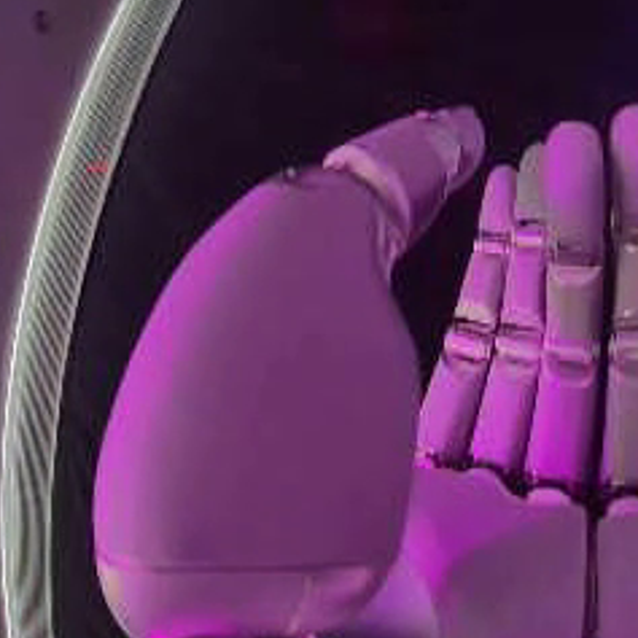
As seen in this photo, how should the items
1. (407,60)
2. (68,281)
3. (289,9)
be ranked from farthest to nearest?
(68,281)
(289,9)
(407,60)

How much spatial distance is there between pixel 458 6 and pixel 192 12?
1366 mm

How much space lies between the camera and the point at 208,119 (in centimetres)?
118.0

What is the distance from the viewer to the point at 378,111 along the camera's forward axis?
787 millimetres

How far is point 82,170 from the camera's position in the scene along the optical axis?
1.443 meters

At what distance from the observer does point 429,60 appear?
72.6 cm

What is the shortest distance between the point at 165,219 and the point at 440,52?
3.267 feet

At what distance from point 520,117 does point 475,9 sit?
0.279m

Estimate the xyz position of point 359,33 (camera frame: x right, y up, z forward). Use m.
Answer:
(0.090, 0.615, 0.852)

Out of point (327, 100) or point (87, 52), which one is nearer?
point (327, 100)

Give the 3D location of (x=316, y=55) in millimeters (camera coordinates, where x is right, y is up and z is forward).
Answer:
(-27, 600, 931)

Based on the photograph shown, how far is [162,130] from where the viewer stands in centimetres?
136.3

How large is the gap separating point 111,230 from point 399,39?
1338 millimetres

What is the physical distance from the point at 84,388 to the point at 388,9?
1576mm

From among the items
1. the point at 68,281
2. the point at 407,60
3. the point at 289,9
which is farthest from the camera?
the point at 68,281

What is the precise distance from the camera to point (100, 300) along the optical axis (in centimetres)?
142.3

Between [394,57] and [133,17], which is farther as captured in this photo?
[133,17]

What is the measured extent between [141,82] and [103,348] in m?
1.110

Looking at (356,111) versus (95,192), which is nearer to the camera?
(356,111)

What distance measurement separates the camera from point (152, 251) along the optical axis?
1247 mm

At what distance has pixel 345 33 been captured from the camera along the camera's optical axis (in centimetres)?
88.0

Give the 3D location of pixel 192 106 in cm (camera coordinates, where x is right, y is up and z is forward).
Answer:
(-50.6, 62.6, 126.3)

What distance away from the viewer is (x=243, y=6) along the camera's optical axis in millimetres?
1205
